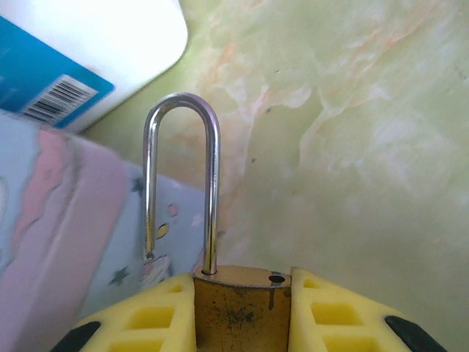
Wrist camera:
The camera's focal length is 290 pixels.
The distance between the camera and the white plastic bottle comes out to 5.4 in.
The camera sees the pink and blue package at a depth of 2.9 in.
